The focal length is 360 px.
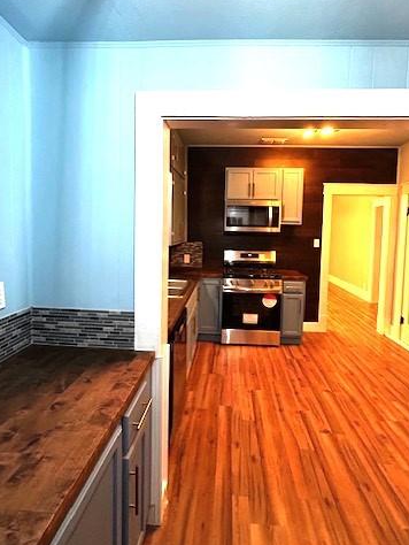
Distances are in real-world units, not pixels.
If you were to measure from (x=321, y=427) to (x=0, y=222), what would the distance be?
8.22 feet

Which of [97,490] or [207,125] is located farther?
[207,125]

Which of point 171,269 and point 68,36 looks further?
point 171,269

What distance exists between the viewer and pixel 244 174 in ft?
15.7

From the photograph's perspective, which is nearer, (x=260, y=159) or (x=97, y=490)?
(x=97, y=490)

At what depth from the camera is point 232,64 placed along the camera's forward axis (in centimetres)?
156

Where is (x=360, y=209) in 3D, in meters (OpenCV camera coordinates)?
(3.52, -1.43, 8.03)

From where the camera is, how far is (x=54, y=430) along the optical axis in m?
1.09

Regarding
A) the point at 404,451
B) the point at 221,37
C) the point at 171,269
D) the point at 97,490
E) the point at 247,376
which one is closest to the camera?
the point at 97,490

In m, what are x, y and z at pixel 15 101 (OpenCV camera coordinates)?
(-0.84, -0.76, 1.58)

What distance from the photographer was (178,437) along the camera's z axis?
256 centimetres

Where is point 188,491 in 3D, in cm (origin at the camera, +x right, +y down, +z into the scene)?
(-8, 119, 209)

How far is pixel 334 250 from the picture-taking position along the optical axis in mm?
8973

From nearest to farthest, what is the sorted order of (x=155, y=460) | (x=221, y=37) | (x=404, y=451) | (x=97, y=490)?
(x=97, y=490)
(x=221, y=37)
(x=155, y=460)
(x=404, y=451)

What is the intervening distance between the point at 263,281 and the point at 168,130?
2989 millimetres

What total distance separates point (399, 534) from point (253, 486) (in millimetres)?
732

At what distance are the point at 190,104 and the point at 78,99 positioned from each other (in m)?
0.53

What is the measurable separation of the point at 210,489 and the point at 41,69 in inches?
91.5

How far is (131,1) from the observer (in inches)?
50.7

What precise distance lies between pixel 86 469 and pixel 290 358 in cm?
351

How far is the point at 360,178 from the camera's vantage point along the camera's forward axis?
480cm

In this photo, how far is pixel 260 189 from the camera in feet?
15.7

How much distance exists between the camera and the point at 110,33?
151 centimetres
